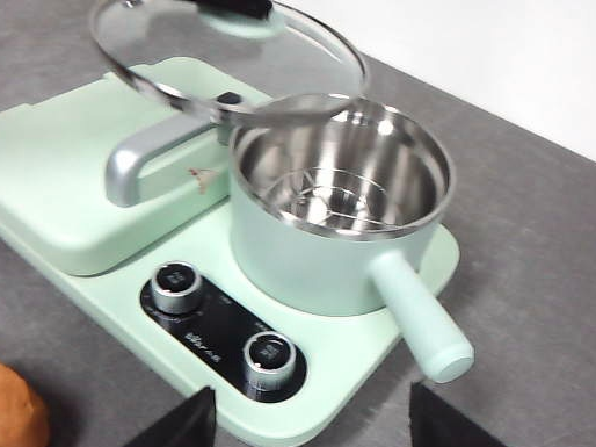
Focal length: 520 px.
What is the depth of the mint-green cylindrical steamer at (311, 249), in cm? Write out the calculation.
Actual size: about 14.2 cm
Edges: (235, 258), (430, 237)
Apparent size = sqrt((430 - 235)^2 + (258 - 237)^2) = 196 px
Distance = focal length * actual size / apparent size = 520 * 14.2 / 196 = 37.7 cm
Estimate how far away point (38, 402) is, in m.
0.326
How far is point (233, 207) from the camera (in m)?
0.368
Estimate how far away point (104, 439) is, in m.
0.351
